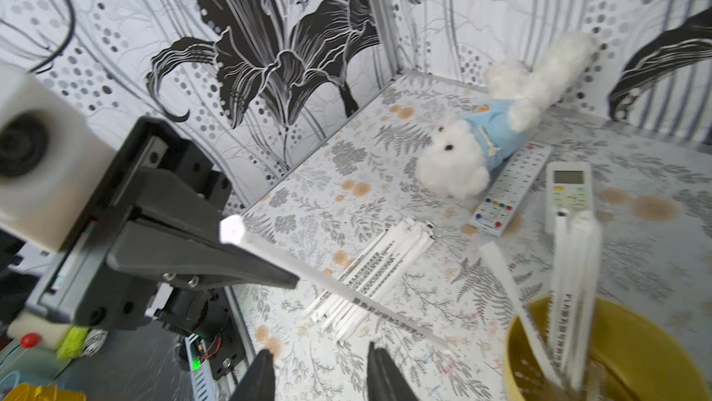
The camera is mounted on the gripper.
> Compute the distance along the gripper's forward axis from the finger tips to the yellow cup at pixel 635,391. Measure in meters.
Around 0.098 m to go.
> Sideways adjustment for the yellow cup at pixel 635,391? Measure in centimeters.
Roughly 29.1 cm right for the yellow cup at pixel 635,391.
